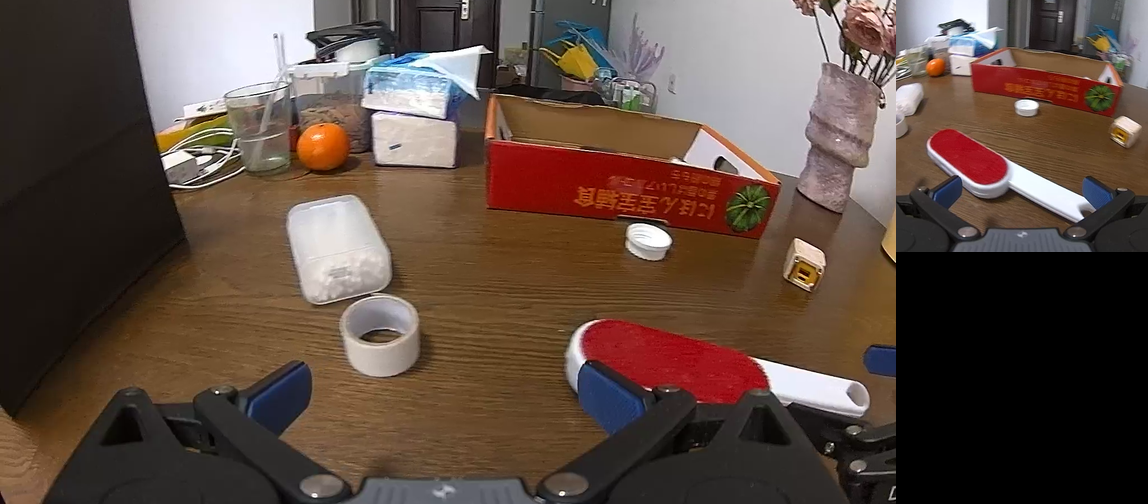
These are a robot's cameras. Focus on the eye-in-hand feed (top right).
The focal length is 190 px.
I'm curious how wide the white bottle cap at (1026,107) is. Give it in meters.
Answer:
0.044 m
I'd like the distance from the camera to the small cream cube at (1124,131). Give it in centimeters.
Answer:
26.9 cm
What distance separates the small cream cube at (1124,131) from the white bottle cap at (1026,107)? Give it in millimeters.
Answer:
177 mm
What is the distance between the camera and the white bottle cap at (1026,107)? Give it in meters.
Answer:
0.339 m
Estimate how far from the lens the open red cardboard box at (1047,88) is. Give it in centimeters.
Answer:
36.7 cm
